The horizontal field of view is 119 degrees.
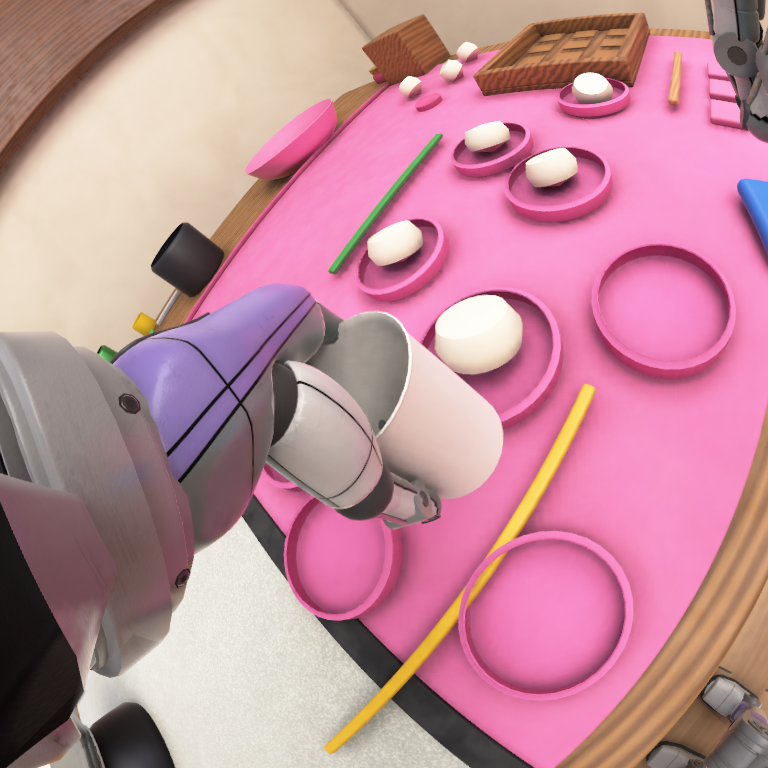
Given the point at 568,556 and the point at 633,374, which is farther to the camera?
the point at 633,374

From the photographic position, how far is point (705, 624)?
0.13 metres

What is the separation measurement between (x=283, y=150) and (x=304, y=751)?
3.484 feet

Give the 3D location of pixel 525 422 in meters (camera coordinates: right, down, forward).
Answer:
(0.103, 0.028, 0.256)

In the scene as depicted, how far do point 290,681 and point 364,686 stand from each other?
0.09 meters

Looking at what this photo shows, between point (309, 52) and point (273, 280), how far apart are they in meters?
1.32

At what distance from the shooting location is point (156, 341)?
2.64 inches

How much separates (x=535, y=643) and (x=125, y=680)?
692 millimetres

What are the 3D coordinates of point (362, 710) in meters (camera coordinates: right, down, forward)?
(-0.016, 0.241, 0.198)

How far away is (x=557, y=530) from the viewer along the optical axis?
210 mm

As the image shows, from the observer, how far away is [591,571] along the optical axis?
183mm

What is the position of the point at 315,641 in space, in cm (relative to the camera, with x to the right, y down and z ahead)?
(-6.0, 22.4, 26.5)

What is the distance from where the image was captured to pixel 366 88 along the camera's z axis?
1.00 m

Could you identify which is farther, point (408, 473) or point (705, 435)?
point (705, 435)

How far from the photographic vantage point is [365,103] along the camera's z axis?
0.83m

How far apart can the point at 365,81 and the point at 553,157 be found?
5.150 ft

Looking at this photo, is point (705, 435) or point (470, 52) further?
point (470, 52)

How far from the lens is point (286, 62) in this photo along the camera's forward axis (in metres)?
1.06

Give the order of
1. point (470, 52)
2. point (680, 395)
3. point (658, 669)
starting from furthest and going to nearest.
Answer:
point (470, 52) > point (680, 395) > point (658, 669)

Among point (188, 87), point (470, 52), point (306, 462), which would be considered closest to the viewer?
point (306, 462)

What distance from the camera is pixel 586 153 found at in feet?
1.02

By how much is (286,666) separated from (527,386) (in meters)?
0.33

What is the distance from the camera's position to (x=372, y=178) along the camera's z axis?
1.869 ft
